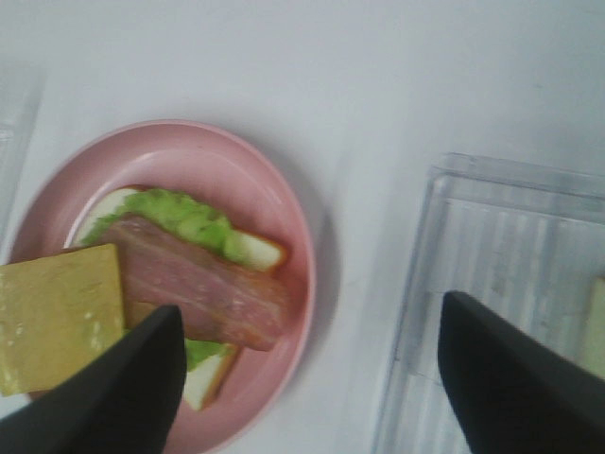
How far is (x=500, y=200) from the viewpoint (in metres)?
0.288

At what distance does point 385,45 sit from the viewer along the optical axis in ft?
1.027

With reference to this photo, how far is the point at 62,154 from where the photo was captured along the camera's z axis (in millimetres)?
347

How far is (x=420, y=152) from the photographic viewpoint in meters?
0.301

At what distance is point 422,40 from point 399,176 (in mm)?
91

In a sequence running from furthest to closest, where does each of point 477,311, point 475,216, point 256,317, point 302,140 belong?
point 302,140 → point 475,216 → point 256,317 → point 477,311

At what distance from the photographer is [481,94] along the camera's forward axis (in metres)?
0.299

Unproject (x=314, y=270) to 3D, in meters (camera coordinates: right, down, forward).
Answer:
(0.007, 0.036, 0.273)

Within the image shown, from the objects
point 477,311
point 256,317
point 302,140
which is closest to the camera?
point 477,311

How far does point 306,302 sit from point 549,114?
0.610ft

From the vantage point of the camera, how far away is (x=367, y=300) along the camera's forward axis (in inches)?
11.70

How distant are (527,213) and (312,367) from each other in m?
0.162

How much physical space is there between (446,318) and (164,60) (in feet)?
0.970

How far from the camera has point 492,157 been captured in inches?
11.55

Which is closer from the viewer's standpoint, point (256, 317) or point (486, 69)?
point (256, 317)

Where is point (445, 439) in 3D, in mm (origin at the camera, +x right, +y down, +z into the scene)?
(84, 135, 280)

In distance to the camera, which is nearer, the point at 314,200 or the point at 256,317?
the point at 256,317

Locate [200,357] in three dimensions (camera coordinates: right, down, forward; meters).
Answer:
(-0.060, 0.088, 0.283)

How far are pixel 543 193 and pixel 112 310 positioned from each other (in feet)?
0.876

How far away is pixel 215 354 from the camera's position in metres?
0.282

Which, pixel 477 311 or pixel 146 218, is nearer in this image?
pixel 477 311

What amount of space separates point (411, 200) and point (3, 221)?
0.293 meters

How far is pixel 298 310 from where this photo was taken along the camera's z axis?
11.17 inches
